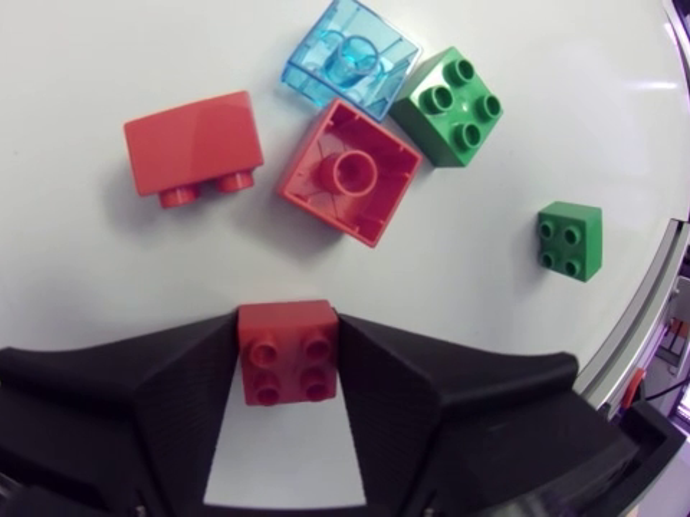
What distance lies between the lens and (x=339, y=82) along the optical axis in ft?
0.290

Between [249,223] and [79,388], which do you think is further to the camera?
[249,223]

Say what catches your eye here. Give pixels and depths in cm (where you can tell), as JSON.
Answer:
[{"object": "clear blue brick", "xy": [351, 53]}, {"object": "upturned red brick", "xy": [348, 170], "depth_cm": 9.3}, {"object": "red duplo brick", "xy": [288, 352], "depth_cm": 9.1}, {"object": "green brick", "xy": [457, 105], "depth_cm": 9.7}]

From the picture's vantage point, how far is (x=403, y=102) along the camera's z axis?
3.81 inches

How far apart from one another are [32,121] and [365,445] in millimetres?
152

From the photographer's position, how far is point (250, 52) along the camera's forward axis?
8.9 cm

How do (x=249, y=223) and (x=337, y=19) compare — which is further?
(x=249, y=223)

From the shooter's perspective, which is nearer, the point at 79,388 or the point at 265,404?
the point at 79,388

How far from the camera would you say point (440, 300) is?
13.7 cm

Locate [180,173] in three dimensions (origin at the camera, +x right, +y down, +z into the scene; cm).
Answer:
(-3.7, -2.0, 6.6)

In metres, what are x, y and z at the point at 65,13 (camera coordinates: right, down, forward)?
(-0.099, -0.092, 0.060)

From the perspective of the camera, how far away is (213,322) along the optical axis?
8.2 centimetres

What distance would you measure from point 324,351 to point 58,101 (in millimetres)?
125

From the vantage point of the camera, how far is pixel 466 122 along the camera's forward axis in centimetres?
9.6

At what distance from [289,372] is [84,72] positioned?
12.4 cm

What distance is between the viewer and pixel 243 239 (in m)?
0.104

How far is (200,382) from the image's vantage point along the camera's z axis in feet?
0.207

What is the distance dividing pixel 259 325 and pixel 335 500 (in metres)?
0.147
